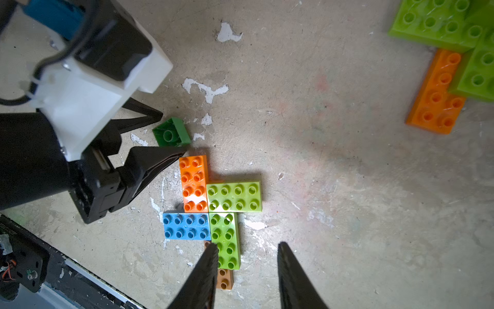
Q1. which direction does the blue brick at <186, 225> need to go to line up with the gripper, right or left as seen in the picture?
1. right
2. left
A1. 1.

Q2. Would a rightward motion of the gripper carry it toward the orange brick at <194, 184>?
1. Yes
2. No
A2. 2.

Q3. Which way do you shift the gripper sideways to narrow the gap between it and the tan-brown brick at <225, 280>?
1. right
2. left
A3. 2.

